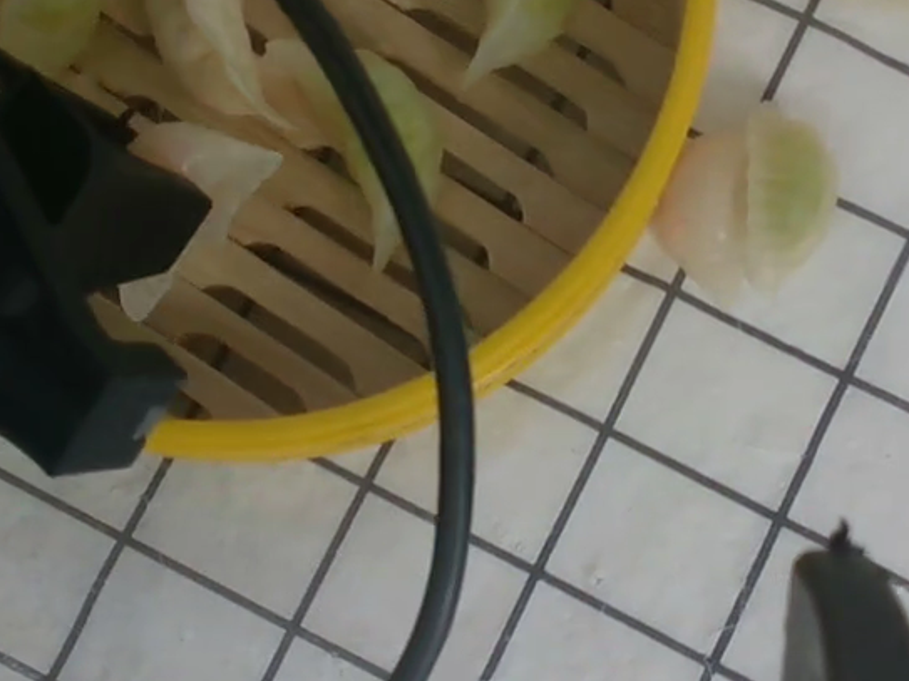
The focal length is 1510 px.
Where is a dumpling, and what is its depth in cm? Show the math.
Pixel: (749, 198)
Edges: (688, 273), (808, 124)
Apparent span = √((808 − 688)² + (273 − 124)²) = 191 px
Physical span ≈ 4.7 cm
Depth = focal length × physical span / apparent span = 1510 × 4.7 / 191 = 37.2 cm
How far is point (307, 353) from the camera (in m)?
0.37
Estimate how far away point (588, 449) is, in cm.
38.0
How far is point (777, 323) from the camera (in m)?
0.38
